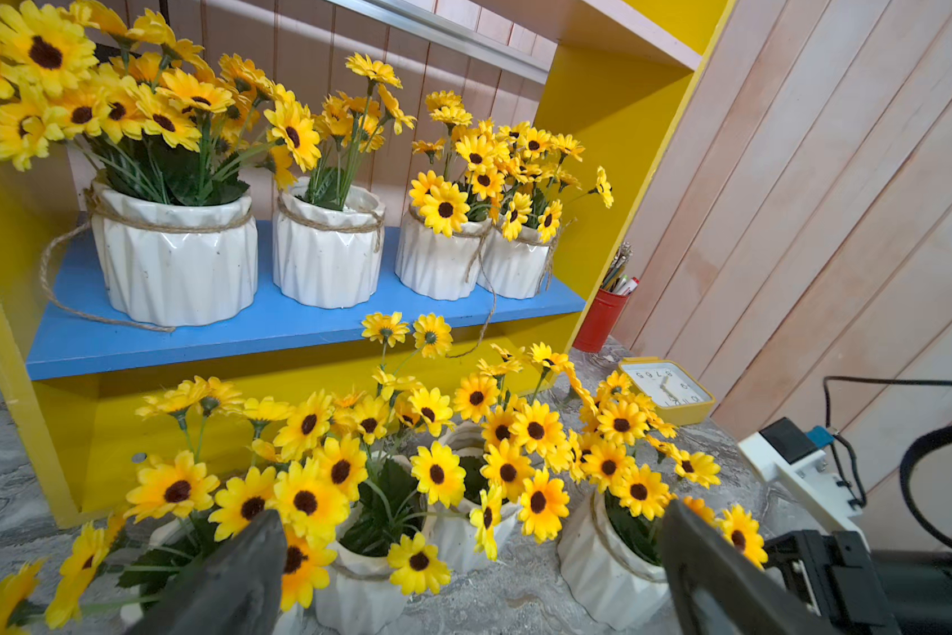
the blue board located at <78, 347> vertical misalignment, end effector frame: 3 cm down
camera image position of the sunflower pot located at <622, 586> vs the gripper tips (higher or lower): Lower
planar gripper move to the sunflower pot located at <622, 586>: 12 cm to the right, then 23 cm down
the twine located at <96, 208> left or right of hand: Left
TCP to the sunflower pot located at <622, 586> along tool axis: 11 cm
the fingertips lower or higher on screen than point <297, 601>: Higher
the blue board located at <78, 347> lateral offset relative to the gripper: 23 cm to the left
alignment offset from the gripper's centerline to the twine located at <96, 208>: 23 cm to the left, then 3 cm up
